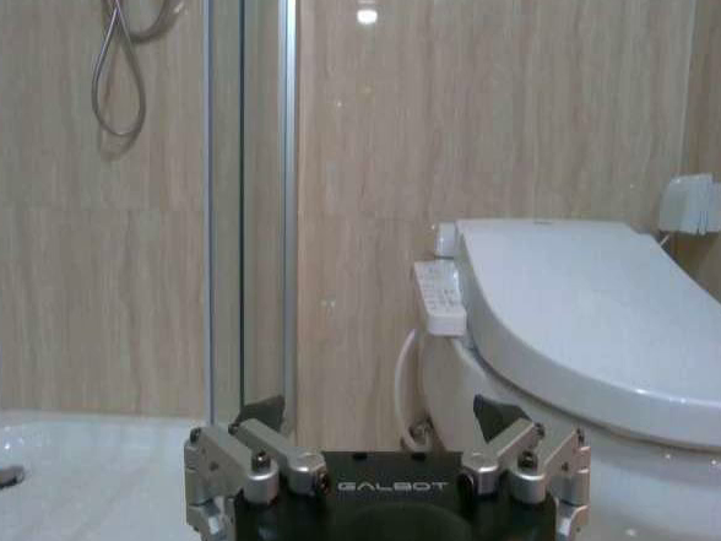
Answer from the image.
Which object has the greater depth, the spot at x=699, y=515 or the spot at x=435, y=34? Use a full sentence.
Answer:
Ranking the spot at x=699, y=515 and the spot at x=435, y=34 by depth, the farther comes out as the spot at x=435, y=34.
Tell me how far into the scene the spot at x=432, y=158 sits, measured from the camera. Use a full sentence.
Answer:
The z-distance from the camera to the spot at x=432, y=158 is 44.2 inches.
What's the z-distance of the spot at x=471, y=99 from the camera? Use a full sentence.
Answer:
The spot at x=471, y=99 is at a depth of 43.7 inches.
Give the depth of the spot at x=301, y=374 relative to the camera. Use a full sentence.
Answer:
The distance from the camera to the spot at x=301, y=374 is 45.5 inches.
How far away does the spot at x=163, y=310 sit from the point where this was shot? Use a full sentence.
Answer:
The depth of the spot at x=163, y=310 is 44.7 inches.
Can you tell if the spot at x=416, y=396 is more than 60 inches away from the camera? (Y/N)
Answer:
N
